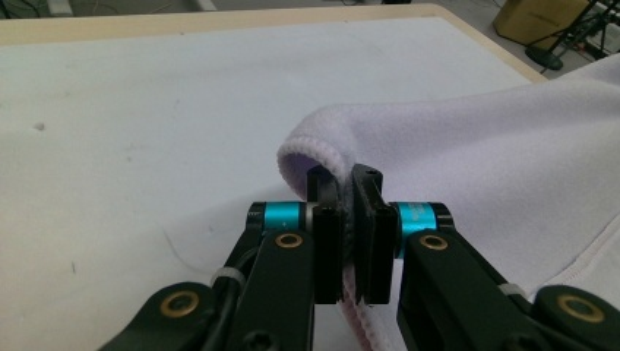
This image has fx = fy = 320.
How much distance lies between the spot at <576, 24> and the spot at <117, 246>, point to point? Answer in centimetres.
About 300.2 cm.
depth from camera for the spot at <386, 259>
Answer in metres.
About 0.079 m.
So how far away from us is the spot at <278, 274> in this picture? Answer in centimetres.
About 6.0 cm.
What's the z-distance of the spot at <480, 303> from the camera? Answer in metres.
About 0.054 m.
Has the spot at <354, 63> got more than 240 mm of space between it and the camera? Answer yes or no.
Yes.
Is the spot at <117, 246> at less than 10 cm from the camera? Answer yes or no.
No.
